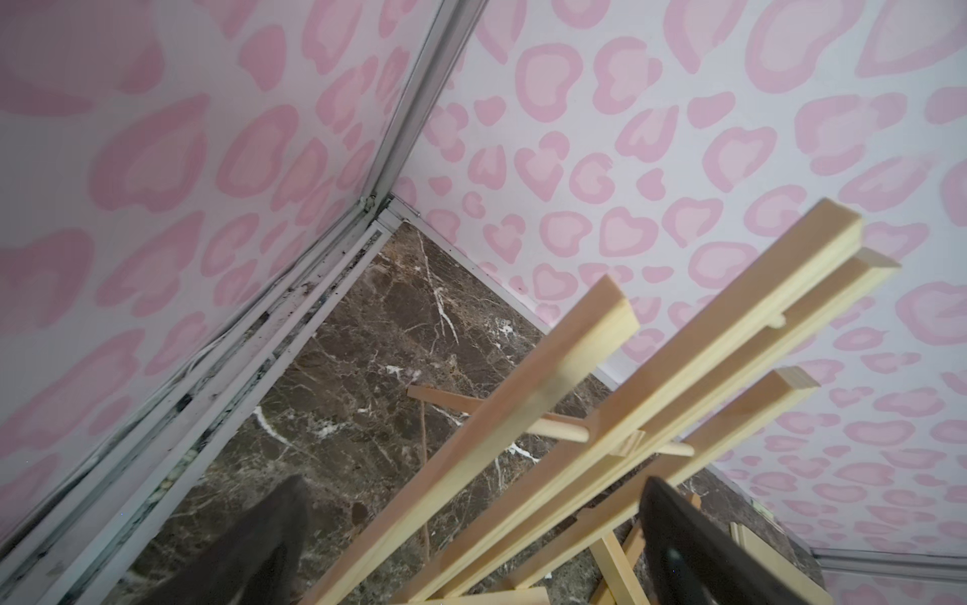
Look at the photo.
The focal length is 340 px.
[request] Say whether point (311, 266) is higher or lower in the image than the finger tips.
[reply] higher
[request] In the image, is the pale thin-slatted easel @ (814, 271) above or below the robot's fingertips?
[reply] above
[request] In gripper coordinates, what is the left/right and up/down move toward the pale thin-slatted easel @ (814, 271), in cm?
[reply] 10.2 centimeters to the right, 5.0 centimeters up
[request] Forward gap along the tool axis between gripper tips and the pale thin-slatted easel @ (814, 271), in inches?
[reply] roughly 1.2 inches
